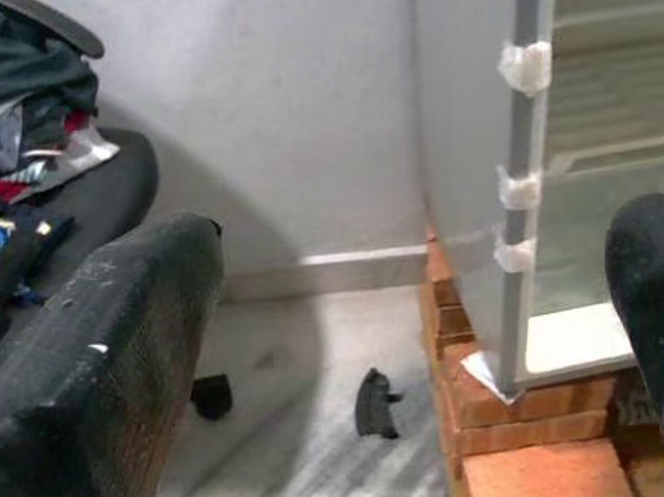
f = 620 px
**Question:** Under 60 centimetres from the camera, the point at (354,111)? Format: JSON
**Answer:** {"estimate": false}

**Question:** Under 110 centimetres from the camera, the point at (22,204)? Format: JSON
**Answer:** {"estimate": true}

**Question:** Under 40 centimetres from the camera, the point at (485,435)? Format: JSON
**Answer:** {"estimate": false}

